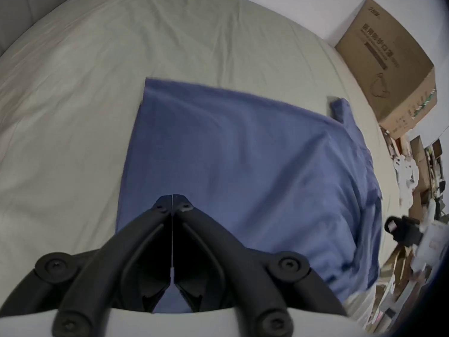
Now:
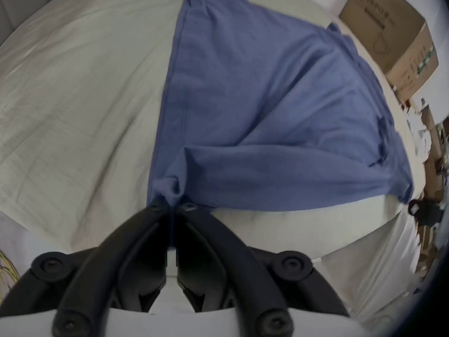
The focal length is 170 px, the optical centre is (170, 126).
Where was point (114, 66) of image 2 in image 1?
[53, 234]
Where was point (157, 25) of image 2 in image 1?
[95, 161]
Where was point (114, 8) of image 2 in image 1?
[52, 106]
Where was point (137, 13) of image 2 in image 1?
[75, 126]
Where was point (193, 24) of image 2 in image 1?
[142, 156]
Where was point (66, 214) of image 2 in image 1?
out of view
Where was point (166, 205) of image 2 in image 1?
on the gripper
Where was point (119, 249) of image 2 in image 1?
on the gripper
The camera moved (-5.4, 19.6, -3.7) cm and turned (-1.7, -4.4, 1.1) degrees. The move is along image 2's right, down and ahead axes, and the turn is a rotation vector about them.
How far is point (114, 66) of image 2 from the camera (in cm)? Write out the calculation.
Match in image 1: (53, 234)
Lens distortion: too large to triangulate
Estimated depth ~ 19.1 cm
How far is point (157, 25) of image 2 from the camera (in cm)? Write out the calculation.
Match in image 1: (95, 161)
Lens distortion: too large to triangulate
Estimated depth ~ 23.7 cm
